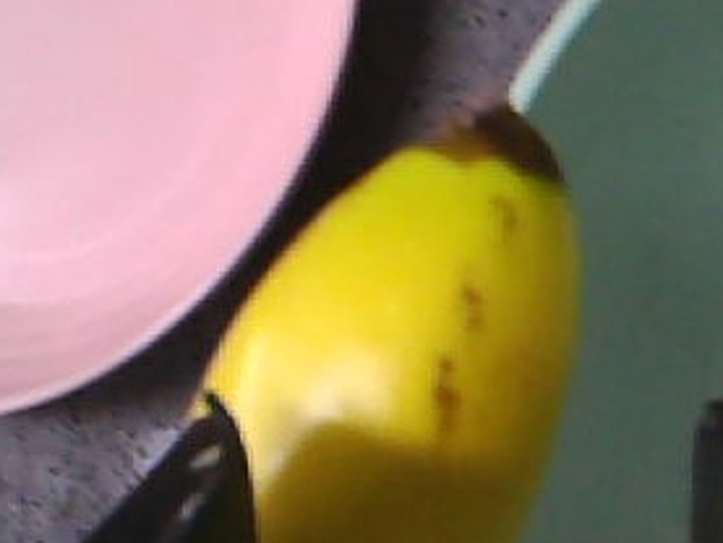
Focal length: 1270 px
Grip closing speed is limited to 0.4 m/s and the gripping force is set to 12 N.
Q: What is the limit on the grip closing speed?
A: 0.4 m/s
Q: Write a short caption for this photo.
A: Close-up of a yellow fruit between gripper fingers
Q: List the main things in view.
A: Yellow fruit, pink dish, green dish, dark gripper tips, grey speckled surface
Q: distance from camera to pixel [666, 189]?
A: The depth is 20.5 centimeters.
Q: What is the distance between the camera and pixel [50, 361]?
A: Pixel [50, 361] sits about 29.9 centimeters away.
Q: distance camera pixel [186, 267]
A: It's about 29.2 centimeters away.
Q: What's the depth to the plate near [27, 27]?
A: The depth is 33.8 centimeters.
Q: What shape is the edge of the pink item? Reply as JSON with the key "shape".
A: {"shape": "curved"}
